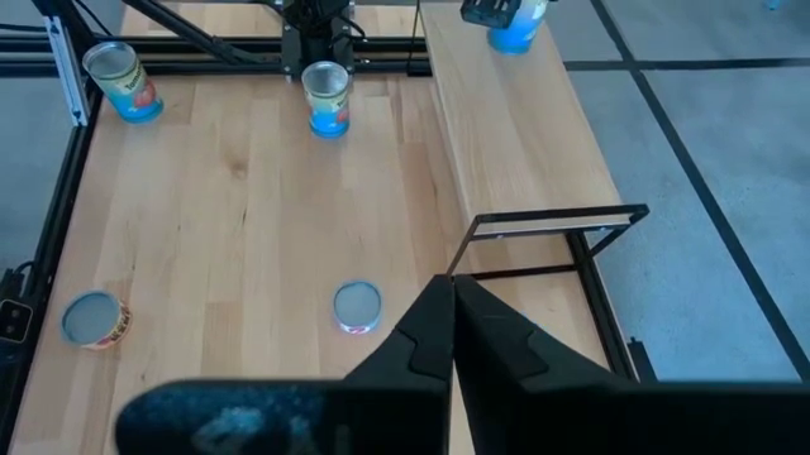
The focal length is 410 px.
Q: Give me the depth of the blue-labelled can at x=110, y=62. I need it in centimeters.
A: ~57.8 centimeters.
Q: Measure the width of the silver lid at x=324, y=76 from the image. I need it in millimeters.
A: ~68 millimeters.
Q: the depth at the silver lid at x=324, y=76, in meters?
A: ~0.607 meters.
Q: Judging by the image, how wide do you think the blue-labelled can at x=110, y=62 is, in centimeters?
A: ~6.4 centimeters.
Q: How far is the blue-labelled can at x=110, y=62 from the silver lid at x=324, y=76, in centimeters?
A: ~30.3 centimeters.
